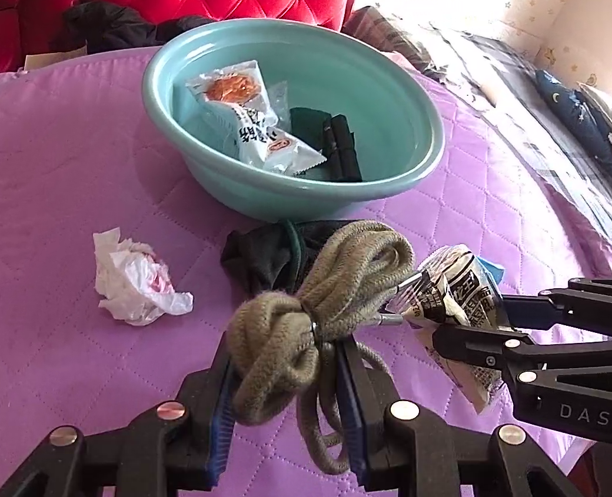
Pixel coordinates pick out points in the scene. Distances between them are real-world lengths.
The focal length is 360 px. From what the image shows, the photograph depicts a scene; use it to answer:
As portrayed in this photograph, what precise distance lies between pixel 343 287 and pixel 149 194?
9.89 inches

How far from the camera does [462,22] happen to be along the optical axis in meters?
1.463

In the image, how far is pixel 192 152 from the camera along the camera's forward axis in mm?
218

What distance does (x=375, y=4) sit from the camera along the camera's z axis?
1.261 m

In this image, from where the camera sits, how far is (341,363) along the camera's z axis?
9.8 cm

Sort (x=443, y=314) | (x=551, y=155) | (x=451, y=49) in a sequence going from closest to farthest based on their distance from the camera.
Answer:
(x=443, y=314), (x=551, y=155), (x=451, y=49)

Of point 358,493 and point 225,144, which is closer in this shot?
point 358,493

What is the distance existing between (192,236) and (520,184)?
0.438 m

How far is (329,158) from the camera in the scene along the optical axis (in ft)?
1.140

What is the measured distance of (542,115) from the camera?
4.170 feet

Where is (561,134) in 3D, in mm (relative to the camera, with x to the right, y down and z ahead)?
(1106, -484, 1219)

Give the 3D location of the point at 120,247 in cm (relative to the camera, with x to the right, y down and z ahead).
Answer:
(-12.9, -0.1, 23.0)

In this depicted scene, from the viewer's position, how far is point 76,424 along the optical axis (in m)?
0.187

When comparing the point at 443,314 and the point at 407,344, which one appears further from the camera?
the point at 407,344

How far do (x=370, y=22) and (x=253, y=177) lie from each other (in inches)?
53.97

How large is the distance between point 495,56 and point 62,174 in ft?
6.135

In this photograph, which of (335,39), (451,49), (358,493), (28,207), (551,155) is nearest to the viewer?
(358,493)

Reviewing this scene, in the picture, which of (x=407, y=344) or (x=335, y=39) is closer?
(x=407, y=344)

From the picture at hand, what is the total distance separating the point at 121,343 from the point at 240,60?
1.026 feet

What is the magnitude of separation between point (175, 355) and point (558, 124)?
174.4 centimetres

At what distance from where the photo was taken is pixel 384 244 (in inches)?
4.91

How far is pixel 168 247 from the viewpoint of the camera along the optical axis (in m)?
0.279

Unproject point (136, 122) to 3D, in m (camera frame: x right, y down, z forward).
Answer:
(-0.182, -0.138, 0.344)
